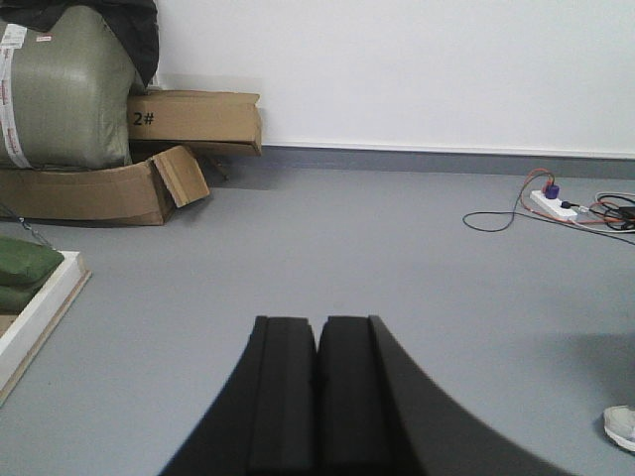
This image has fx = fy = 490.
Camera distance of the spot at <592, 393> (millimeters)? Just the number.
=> 1251
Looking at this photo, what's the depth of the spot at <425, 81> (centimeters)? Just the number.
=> 208.6
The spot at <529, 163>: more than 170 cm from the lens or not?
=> Yep
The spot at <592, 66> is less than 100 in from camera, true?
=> Yep
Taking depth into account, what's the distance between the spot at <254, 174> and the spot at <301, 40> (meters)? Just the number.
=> 0.619
